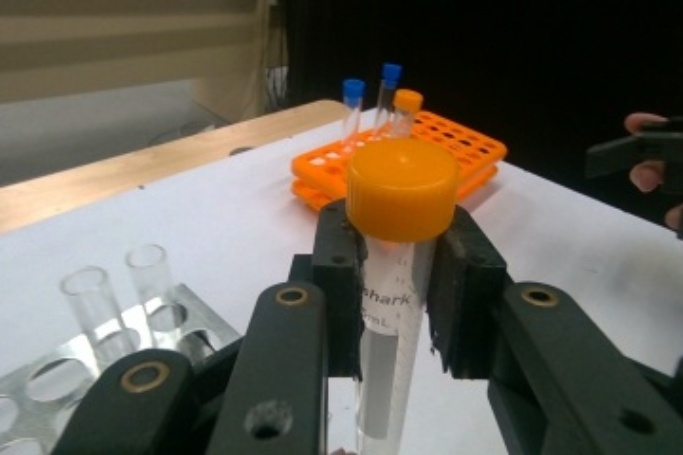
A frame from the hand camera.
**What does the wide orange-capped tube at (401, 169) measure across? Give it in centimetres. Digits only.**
2.2

